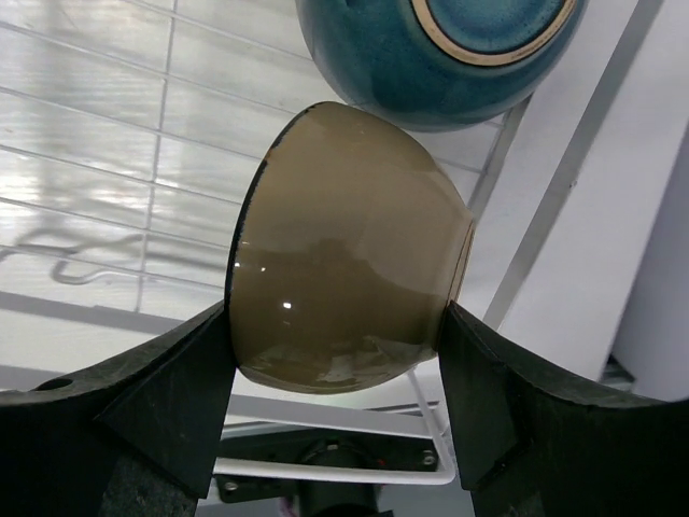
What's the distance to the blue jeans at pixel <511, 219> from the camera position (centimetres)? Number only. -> Blue jeans not found.
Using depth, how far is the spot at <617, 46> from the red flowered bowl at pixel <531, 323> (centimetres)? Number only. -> Not visible.
How far off is the smooth tan bowl at pixel <345, 248> from whoever took this picture (centimetres)? Number only. -> 12.0
